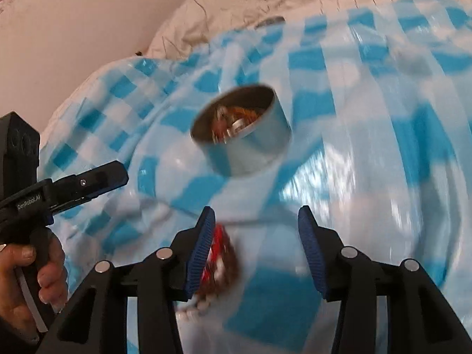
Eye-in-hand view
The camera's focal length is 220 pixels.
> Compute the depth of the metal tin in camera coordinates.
193 millimetres
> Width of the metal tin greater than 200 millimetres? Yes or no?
No
